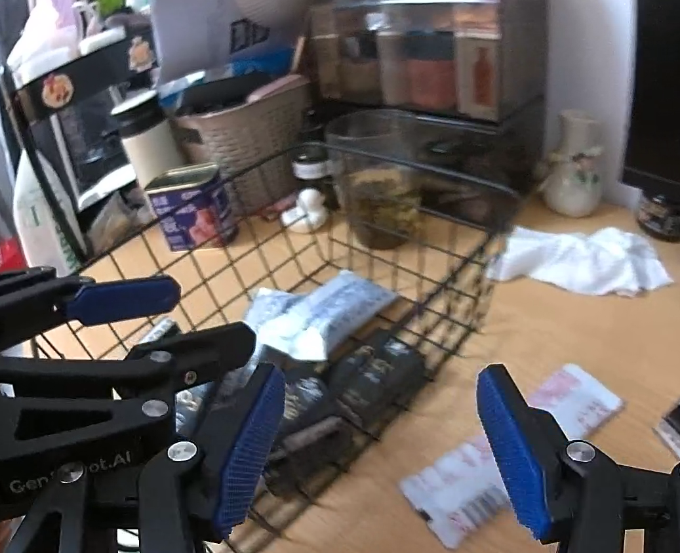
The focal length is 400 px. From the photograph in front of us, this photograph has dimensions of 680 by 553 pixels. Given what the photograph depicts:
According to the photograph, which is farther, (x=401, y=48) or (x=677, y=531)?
(x=401, y=48)

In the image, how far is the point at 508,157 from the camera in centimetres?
35.4

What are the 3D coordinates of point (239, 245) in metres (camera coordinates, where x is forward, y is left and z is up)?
(0.448, 0.114, 0.034)

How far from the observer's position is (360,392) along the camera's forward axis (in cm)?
24.3

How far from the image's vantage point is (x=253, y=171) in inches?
17.85

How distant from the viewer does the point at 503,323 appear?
0.29m

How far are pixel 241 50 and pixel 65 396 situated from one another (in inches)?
19.58

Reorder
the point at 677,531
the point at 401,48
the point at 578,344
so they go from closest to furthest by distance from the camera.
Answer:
the point at 677,531, the point at 578,344, the point at 401,48

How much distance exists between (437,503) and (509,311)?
0.17 metres

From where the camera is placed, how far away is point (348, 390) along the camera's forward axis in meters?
0.24

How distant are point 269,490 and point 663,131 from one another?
35.7cm

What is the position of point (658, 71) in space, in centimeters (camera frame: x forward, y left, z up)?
(18.3, -21.1, 14.0)

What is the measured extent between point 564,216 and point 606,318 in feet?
0.52

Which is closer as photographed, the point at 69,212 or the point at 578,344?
the point at 578,344

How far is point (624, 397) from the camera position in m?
0.22

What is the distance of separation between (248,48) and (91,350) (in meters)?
0.41

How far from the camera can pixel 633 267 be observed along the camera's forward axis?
0.917ft

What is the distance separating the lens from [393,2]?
1.031 ft

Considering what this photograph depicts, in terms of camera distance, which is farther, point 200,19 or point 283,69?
point 283,69

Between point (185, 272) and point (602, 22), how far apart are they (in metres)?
0.52

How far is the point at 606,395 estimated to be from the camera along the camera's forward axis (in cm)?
21.6

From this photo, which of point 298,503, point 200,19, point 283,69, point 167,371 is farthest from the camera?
point 283,69

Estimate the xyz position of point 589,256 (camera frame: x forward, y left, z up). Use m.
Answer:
(0.291, -0.206, 0.016)
